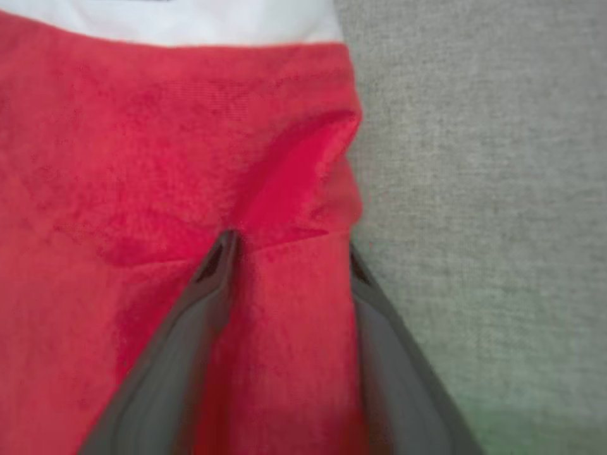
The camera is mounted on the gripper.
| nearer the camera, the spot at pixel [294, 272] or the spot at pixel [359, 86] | The spot at pixel [294, 272] |
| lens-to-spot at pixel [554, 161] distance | 88 mm |
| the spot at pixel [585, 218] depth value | 84 mm |
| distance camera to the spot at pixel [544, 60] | 95 mm |
